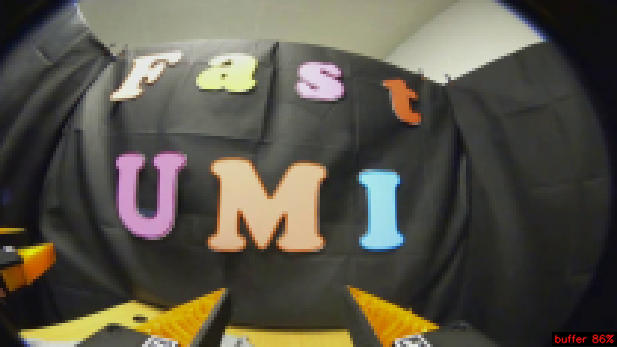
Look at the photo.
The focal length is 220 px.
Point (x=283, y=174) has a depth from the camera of 689 millimetres.
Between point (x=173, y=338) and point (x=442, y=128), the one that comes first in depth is point (x=173, y=338).
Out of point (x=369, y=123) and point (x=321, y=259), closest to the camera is point (x=321, y=259).
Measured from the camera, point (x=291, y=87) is 823 millimetres away.
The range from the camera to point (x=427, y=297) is 630 millimetres.
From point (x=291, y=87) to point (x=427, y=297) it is 1090 millimetres.
